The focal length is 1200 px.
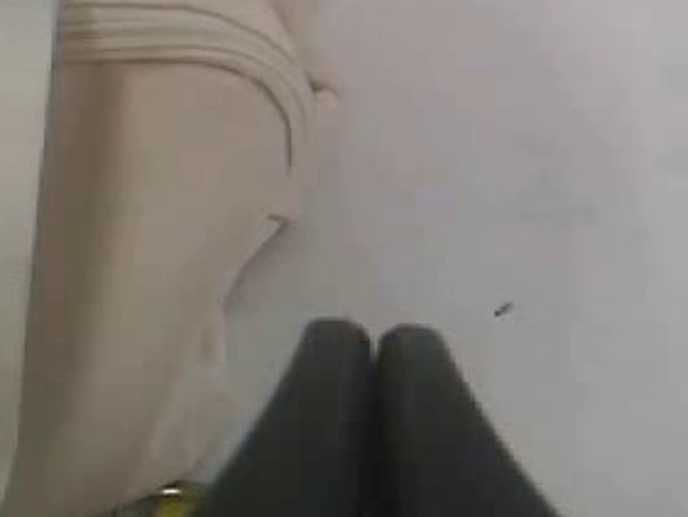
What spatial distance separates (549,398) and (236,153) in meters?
0.129

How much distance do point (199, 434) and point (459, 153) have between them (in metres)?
0.161

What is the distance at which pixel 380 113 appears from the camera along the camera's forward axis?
16.88 inches

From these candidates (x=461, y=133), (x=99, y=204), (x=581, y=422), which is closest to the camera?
(x=99, y=204)

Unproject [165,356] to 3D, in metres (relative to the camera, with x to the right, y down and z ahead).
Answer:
(-0.037, 0.020, 0.258)

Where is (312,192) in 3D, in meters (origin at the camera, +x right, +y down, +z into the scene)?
(-0.010, -0.022, 0.398)

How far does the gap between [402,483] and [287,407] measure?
13 mm

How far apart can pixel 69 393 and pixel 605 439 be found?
14.6cm

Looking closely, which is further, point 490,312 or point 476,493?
point 490,312

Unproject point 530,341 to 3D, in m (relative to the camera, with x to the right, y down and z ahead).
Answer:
(0.053, 0.024, 0.350)

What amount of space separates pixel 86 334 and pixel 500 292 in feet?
0.493

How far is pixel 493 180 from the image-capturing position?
0.403m

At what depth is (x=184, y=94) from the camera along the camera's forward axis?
249mm

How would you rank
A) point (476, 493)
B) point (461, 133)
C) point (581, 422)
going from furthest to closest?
point (461, 133) → point (581, 422) → point (476, 493)

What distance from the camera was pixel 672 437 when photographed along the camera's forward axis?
1.072ft

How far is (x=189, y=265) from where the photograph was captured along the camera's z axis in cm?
25.4

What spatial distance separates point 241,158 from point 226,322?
0.358 feet

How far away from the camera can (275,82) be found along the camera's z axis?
0.254 m

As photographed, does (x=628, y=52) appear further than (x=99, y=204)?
Yes

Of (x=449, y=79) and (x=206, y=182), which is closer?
(x=206, y=182)

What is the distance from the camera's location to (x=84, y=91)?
24.6 centimetres

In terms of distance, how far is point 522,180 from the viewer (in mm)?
403

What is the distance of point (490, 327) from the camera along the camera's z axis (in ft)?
1.165
